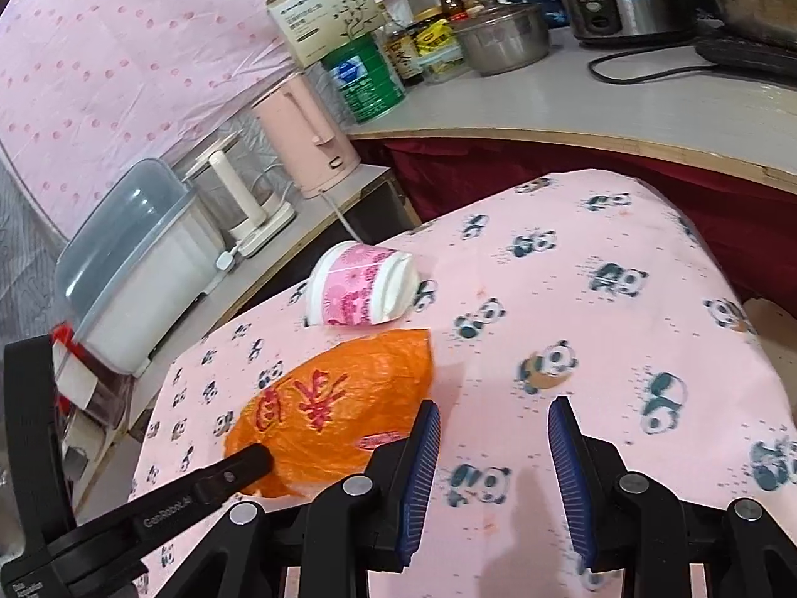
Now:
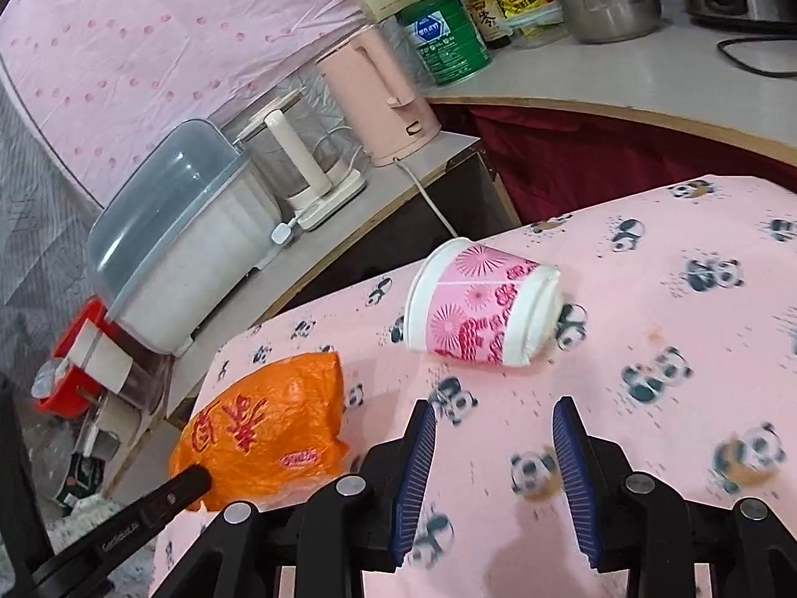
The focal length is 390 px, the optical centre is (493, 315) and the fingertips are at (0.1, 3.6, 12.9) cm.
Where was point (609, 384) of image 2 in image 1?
[446, 329]
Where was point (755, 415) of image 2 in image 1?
[553, 336]
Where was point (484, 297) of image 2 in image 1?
[357, 276]
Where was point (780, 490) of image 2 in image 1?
[574, 389]
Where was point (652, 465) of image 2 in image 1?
[471, 380]
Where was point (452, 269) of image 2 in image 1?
[338, 261]
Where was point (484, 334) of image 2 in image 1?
[357, 302]
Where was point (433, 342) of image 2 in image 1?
[326, 316]
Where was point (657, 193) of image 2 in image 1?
[506, 193]
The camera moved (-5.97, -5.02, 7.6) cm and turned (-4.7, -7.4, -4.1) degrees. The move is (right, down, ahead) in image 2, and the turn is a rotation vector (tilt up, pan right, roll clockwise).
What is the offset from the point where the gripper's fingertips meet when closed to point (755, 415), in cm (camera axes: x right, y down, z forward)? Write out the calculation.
Same point in image 1: (553, 336)
Lens distortion: too large to triangulate
Estimated depth ≈ 15.1 cm
Right of the camera ≈ 12.5 cm
Down from the camera ≈ 4.7 cm
From the fingertips = (right, down, depth) - fingertips = (12.5, 4.7, 15.1) - (0.1, 3.6, 12.9) = (12.4, 1.1, 2.2) cm
Between the fingers? no
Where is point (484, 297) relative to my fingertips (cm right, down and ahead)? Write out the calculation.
Same point in image 1: (357, 276)
Lens distortion: too large to triangulate
Estimated depth ≈ 22.3 cm
Right of the camera = (x - centre x) * depth / focal length = (484 - 493) * 22.3 / 390 = -0.5 cm
Down from the camera = (y - centre y) * depth / focal length = (297 - 315) * 22.3 / 390 = -1.0 cm
From the fingertips = (right, down, depth) - fingertips = (-0.5, -1.0, 22.3) - (0.1, 3.6, 12.9) = (-0.6, -4.6, 9.4) cm
Between the fingers? no
